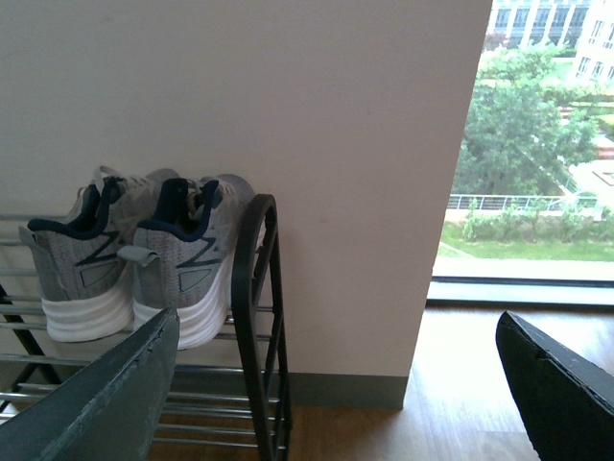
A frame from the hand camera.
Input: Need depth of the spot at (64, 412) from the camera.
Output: 63 millimetres.
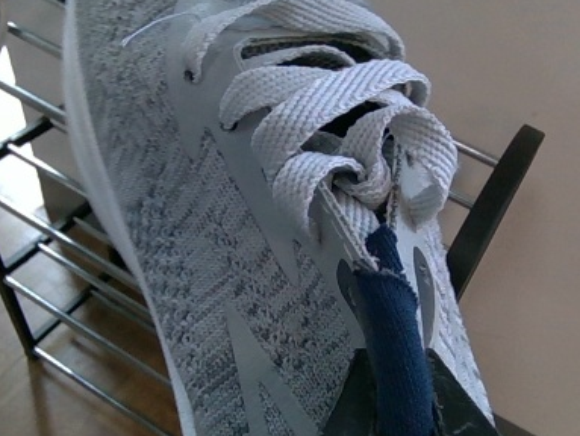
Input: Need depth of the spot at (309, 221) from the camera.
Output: 95 millimetres.
